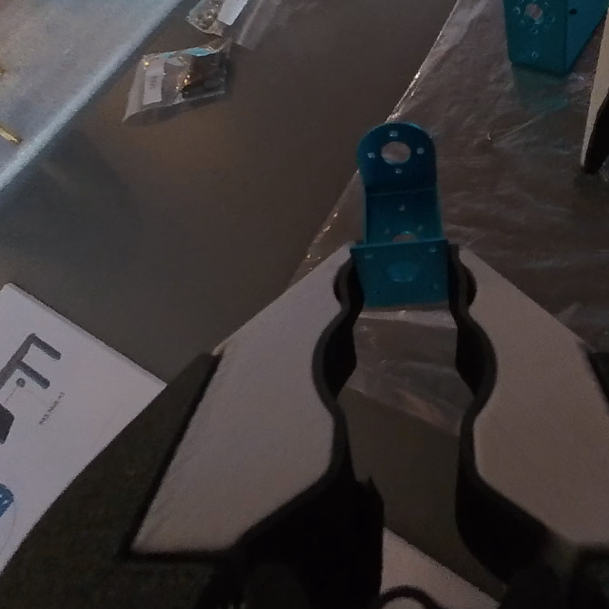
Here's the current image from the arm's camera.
Q: Is the distance from the camera to the small blue U-bracket @ x=395, y=211 smaller than the distance from the camera to point x=278, y=575?
A: no
Q: depth of point x=444, y=593
I need it in centimetres. Use a full sentence.
A: From the lens, point x=444, y=593 is about 14.2 cm away.
Q: Is point x=207, y=307 nearer the camera than point x=224, y=538, or is it the reverse? Use a full sentence.
A: Measured from the camera, the closer of point x=207, y=307 and point x=224, y=538 is point x=224, y=538.
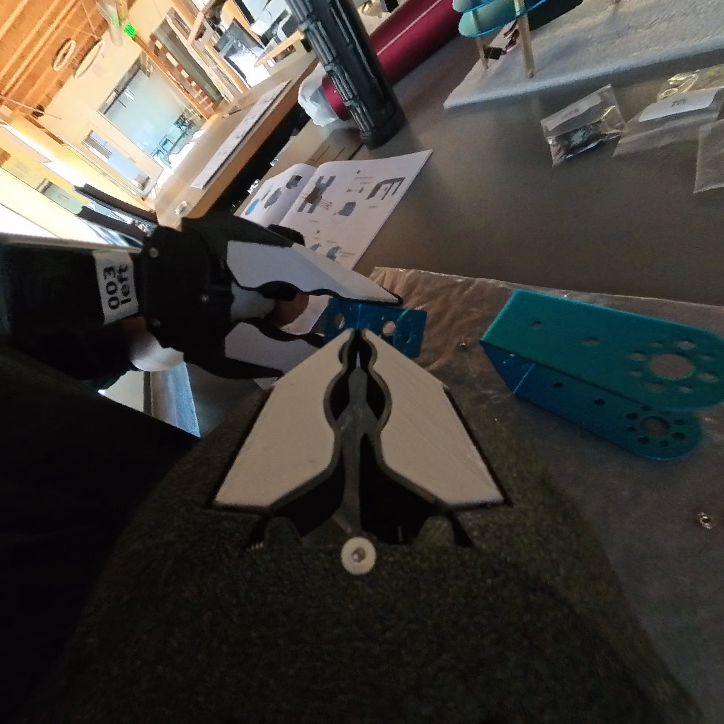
Q: Is the distance from the camera to point x=720, y=706 smaller than the distance from the camera to point x=9, y=129?
A: yes
Q: depth of point x=243, y=129
I need it in centimetres. Use a full sentence.
A: From the lens, point x=243, y=129 is about 102.0 cm away.
Q: Is point x=41, y=78 nearer the camera than the larger teal bracket @ x=580, y=352, or is it the reverse? Use a full sentence.
A: Measured from the camera, the closer of point x=41, y=78 and the larger teal bracket @ x=580, y=352 is the larger teal bracket @ x=580, y=352.
